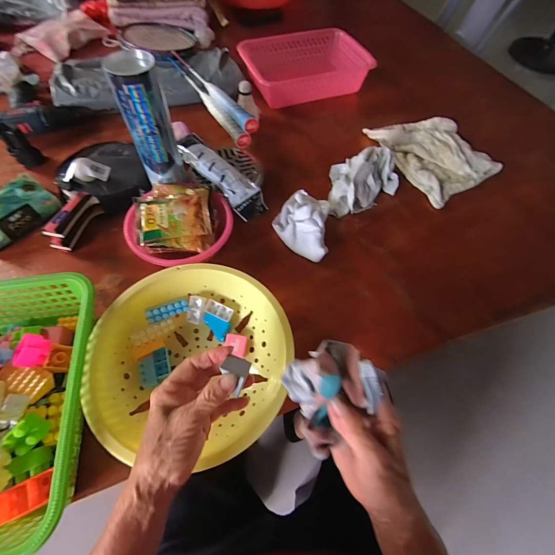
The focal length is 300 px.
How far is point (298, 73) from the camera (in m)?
0.732
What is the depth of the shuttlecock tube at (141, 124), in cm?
47.2
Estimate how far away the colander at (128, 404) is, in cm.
40.0
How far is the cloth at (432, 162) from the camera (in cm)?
65.1
